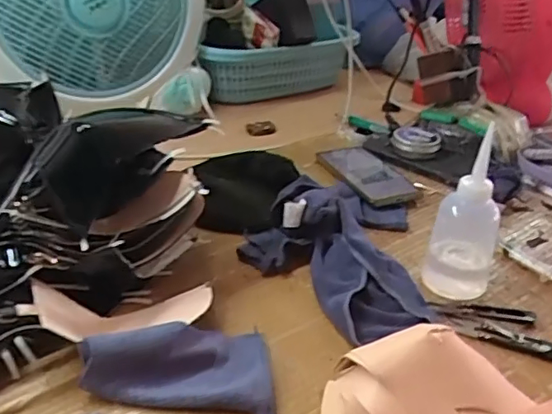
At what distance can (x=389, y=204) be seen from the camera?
27.56 inches

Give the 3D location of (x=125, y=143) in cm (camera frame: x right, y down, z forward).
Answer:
(-12.9, -5.5, 49.3)

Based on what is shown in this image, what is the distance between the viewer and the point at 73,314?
0.478 metres

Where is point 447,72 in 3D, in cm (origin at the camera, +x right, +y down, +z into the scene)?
(25.8, -20.3, 84.5)

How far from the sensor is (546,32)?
937 millimetres

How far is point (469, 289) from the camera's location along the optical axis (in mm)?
557

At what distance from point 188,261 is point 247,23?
0.563 m

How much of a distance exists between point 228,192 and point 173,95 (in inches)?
12.72

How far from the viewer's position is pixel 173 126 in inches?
20.85

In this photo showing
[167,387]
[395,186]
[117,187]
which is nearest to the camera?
[167,387]

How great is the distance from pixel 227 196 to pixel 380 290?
0.211 m

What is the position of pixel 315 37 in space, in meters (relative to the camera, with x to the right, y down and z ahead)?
(0.071, -0.303, 1.012)

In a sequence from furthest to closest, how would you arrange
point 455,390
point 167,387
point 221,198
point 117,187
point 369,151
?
point 369,151 > point 221,198 > point 117,187 > point 167,387 > point 455,390

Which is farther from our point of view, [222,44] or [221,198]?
[222,44]

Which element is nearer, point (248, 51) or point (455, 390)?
point (455, 390)

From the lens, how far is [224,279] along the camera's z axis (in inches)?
22.23

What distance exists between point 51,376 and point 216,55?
0.622 meters

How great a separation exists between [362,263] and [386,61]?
2.733 feet

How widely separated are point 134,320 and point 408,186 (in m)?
0.417

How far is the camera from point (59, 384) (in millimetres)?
448

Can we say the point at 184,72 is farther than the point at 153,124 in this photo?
Yes

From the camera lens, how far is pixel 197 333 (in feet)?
1.520

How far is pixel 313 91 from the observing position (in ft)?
3.593
